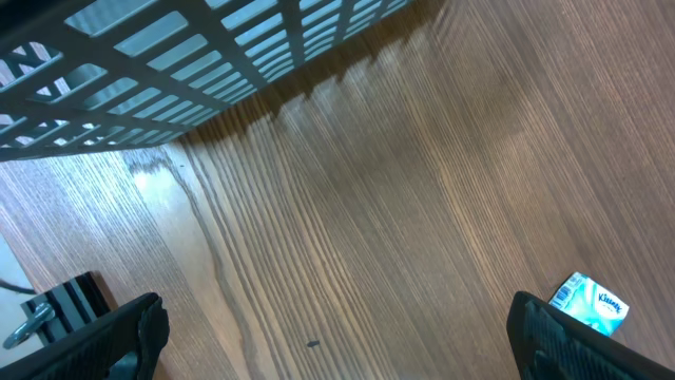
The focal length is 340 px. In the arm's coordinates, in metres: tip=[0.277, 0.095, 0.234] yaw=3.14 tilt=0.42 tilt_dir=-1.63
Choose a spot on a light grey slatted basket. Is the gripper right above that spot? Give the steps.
Light grey slatted basket: pixel (124, 69)
Where the gripper would land: (330, 216)
Offset right in the picture ≈ -0.085 m
Offset up in the picture ≈ 0.081 m
Picture right, in the arm's axes = (cos(yaw), sin(yaw)) = (cos(3.14), sin(3.14)) = (-1.000, 0.002)
Picture up, in the arm's axes = (-sin(yaw), cos(yaw)) = (-0.002, -1.000)
Move = offset right * picture right + offset up * picture up = -0.085 * (-1.000, 0.002) + 0.081 * (-0.002, -1.000) = (0.085, -0.081) m
Goal = tip + move = (0.277, 0.095) + (0.085, -0.081) = (0.362, 0.014) m
Distance to move = sqrt(0.085^2 + (-0.081)^2) = 0.117 m
Lined up (within 0.02 m)? 0.117 >= 0.02, so no
